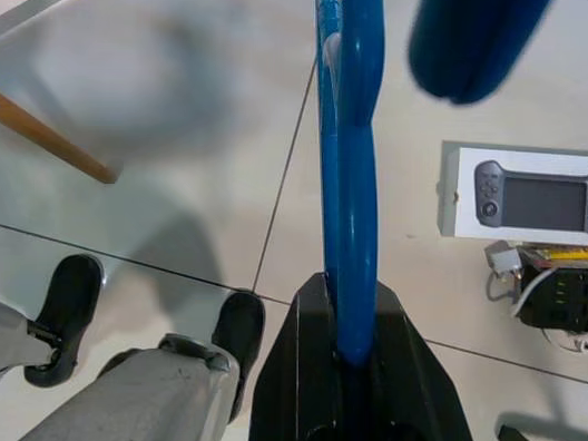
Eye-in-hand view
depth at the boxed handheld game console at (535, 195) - 58.5cm.
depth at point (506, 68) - 8.0cm.
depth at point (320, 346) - 7.2cm.
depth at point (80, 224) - 64.6cm.
